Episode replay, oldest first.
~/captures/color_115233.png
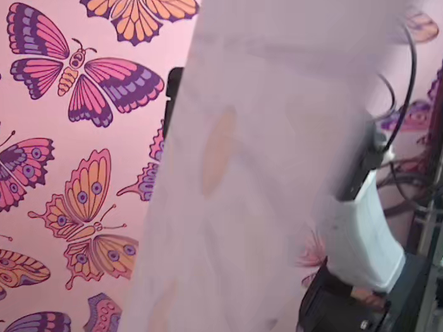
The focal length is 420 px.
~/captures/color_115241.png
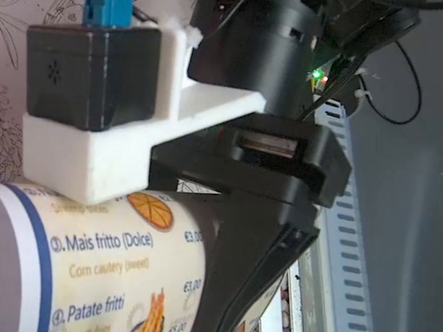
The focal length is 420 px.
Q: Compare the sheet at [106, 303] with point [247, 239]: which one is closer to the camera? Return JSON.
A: {"answer": "sheet at [106, 303]"}
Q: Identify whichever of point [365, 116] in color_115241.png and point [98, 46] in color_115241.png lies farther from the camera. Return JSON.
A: {"answer": "point [365, 116] in color_115241.png"}
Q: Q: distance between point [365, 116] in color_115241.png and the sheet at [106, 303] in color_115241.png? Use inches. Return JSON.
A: {"answer_in": 16.9}
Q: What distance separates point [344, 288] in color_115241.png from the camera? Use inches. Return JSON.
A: {"answer_in": 16.6}
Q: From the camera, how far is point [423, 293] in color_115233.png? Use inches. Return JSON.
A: {"answer_in": 30.8}
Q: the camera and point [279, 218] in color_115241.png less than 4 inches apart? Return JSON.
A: {"answer": false}
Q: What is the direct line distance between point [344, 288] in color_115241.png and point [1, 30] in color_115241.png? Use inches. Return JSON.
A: {"answer_in": 14.1}
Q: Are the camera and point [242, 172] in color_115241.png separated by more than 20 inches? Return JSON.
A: {"answer": false}
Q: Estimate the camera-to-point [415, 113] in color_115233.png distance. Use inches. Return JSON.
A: {"answer_in": 30.9}
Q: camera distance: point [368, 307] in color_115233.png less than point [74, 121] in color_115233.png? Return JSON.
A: {"answer": true}
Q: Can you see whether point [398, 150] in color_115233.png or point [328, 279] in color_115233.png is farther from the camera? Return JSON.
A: {"answer": "point [398, 150] in color_115233.png"}
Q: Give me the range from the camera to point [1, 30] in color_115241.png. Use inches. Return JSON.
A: {"answer_in": 12.6}
